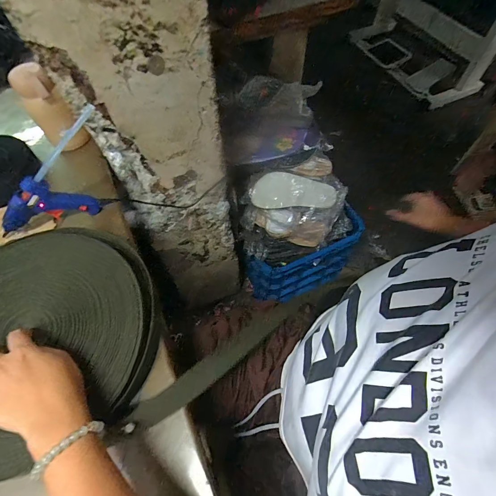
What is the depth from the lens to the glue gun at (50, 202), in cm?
44.8
